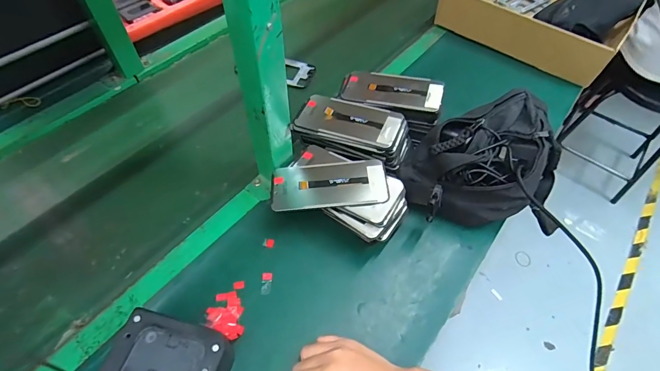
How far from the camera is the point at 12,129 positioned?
636 millimetres

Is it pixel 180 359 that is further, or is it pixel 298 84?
pixel 298 84

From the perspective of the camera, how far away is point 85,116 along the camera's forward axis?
661 mm

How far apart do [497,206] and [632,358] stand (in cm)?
119.7

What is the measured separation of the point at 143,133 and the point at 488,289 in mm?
1200

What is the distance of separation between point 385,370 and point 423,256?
0.573 feet

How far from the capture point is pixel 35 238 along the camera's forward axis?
0.521 m

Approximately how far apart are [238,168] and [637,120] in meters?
1.752

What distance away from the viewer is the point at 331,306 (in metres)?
0.464

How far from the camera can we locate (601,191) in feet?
5.062

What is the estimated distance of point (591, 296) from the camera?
1248 millimetres

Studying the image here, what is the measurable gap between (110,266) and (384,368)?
388 mm

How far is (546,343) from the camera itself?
119.4 cm

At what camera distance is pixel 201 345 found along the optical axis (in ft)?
1.239

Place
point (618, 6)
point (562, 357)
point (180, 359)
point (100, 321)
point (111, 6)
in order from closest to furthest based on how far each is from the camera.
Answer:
point (180, 359), point (100, 321), point (111, 6), point (618, 6), point (562, 357)

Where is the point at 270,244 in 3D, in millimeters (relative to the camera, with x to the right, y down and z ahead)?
(-84, 84, 507)

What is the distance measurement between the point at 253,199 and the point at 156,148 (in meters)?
0.213

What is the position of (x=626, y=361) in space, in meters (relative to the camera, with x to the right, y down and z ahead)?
(0.985, 0.586, 1.190)

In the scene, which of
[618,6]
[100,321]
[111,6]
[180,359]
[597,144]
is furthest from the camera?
[597,144]

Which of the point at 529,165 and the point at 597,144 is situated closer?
the point at 529,165

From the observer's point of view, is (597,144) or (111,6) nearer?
(111,6)

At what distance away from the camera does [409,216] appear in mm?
536

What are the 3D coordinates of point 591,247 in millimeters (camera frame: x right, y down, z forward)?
(1007, 239, 1381)
